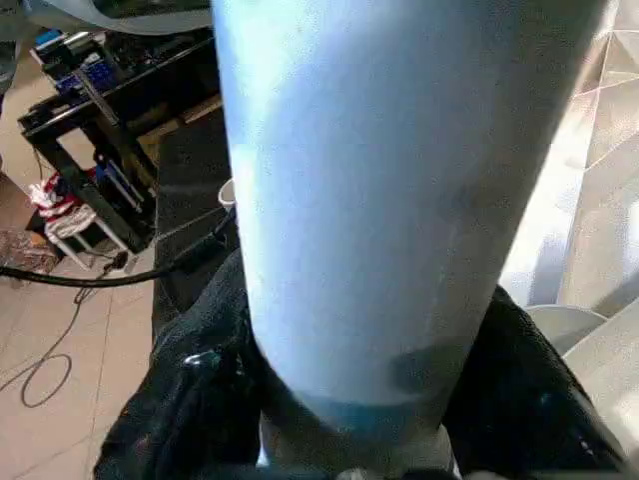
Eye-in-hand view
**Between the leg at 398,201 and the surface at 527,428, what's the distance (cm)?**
4.3

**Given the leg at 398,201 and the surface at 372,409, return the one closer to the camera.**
leg at 398,201

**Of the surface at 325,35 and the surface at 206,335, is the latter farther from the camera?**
yes

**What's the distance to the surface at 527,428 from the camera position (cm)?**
6.1

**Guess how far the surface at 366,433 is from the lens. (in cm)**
7.2

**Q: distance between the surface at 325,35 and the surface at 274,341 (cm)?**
4.7

